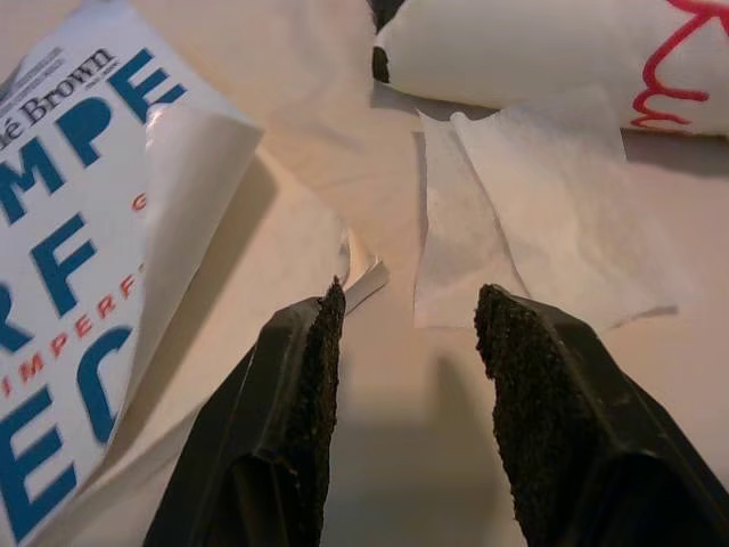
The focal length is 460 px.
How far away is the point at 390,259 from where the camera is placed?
0.591 ft

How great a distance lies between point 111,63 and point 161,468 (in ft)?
0.550

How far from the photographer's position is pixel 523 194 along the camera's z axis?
0.585 ft

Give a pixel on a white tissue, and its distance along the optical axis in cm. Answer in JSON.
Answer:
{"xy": [535, 218], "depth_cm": 17.4}

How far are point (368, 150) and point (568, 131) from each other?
8.4cm

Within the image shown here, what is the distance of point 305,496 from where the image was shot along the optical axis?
0.215ft

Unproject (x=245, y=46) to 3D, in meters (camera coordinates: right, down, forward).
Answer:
(-0.070, -0.127, 0.261)

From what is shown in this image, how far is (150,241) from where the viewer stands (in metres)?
0.119

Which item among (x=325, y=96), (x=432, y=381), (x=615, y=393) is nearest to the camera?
(x=615, y=393)

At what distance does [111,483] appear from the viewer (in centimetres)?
13.4

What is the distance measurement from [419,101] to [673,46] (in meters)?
0.101

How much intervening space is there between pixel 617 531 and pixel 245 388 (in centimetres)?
5.4

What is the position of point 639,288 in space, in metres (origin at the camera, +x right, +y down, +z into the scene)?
(0.093, 0.007, 0.159)

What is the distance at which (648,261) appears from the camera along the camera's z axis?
0.163 meters

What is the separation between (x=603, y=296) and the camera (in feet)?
0.522

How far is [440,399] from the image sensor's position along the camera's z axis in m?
0.152

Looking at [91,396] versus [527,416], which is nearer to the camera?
[527,416]

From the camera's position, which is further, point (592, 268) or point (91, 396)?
point (592, 268)
